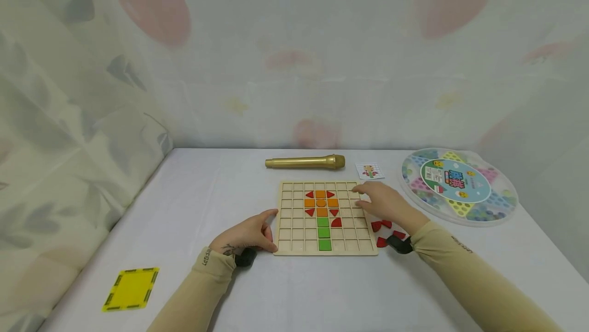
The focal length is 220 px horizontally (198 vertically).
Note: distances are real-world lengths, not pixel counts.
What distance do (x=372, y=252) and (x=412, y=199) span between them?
0.20m

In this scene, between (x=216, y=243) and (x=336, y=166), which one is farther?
(x=336, y=166)

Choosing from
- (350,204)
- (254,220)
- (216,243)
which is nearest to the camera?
(216,243)

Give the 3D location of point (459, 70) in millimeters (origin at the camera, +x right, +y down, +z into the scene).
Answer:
(405, -267, 549)

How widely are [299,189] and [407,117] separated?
40.6 centimetres

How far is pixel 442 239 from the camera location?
0.34m

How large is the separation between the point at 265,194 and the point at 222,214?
0.12m

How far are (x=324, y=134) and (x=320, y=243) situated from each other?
0.38m

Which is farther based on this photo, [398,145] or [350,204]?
[398,145]

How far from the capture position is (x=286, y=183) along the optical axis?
2.018ft

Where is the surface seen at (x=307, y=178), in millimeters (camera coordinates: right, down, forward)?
(21, 40, 629)

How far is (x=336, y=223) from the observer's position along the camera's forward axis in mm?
515

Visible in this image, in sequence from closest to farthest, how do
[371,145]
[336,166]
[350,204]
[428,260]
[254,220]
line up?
[428,260], [254,220], [350,204], [336,166], [371,145]

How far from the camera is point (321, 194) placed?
22.68 inches

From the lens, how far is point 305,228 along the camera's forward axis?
1.663 feet

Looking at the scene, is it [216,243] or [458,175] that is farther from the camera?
[458,175]

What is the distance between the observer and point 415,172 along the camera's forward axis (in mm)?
621

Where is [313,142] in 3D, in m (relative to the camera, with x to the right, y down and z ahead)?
(0.042, -0.086, 0.731)

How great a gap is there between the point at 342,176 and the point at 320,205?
13.4 centimetres

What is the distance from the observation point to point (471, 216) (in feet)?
1.68

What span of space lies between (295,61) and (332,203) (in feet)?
1.35

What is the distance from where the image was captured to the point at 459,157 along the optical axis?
25.91 inches

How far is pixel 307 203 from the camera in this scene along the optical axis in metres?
0.56
